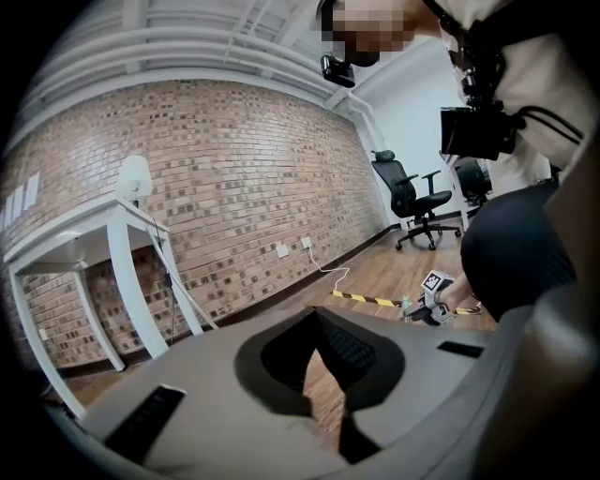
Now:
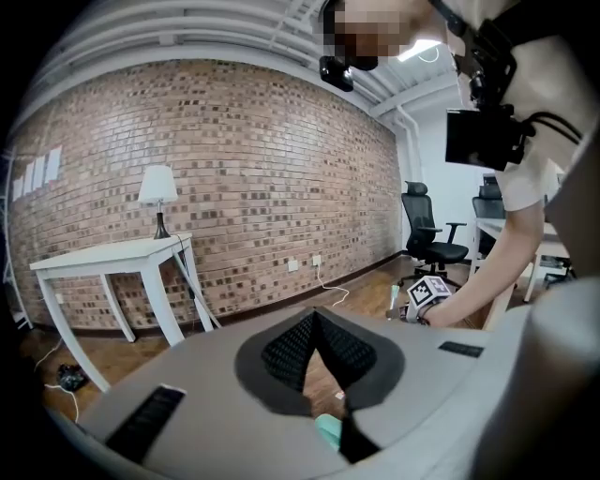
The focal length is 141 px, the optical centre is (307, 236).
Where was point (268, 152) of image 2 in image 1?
[236, 146]
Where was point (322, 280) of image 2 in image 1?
[317, 264]
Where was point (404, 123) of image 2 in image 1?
[358, 108]
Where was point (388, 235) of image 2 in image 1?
[372, 212]
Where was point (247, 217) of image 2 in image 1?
[223, 206]
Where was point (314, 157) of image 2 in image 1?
[281, 147]
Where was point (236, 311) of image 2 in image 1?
[230, 313]
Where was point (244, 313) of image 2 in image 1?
[238, 314]
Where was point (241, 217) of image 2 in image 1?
[218, 206]
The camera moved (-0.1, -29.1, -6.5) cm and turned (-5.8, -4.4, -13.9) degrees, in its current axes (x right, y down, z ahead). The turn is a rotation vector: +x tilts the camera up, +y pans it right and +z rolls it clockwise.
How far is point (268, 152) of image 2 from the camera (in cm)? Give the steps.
Same point in image 1: (236, 146)
Lens distortion: too large to triangulate
Depth ≈ 100.1 cm
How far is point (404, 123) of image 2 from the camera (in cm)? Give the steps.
Same point in image 1: (358, 108)
Lens distortion: too large to triangulate
Depth ≈ 157.1 cm
